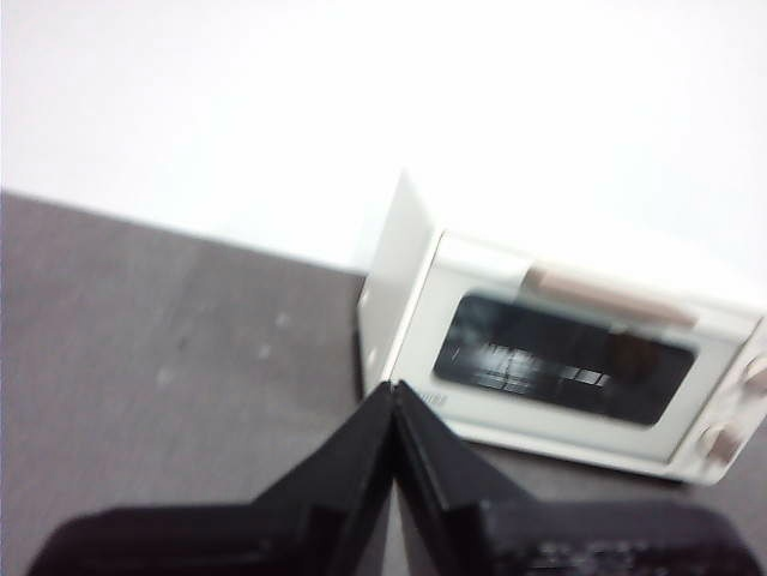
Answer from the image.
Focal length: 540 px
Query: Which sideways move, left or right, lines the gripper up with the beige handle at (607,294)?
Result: right
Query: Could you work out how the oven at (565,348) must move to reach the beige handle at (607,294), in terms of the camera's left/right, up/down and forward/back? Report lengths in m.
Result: right: 0.019 m / up: 0.046 m / back: 0.040 m
